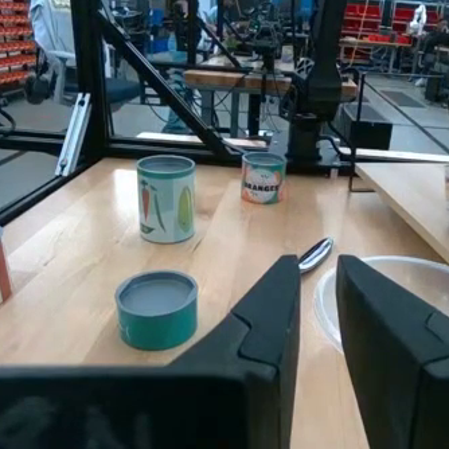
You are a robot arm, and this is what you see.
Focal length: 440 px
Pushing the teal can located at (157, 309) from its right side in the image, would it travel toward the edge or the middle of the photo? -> The edge.
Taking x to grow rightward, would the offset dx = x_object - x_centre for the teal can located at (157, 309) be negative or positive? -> Negative.
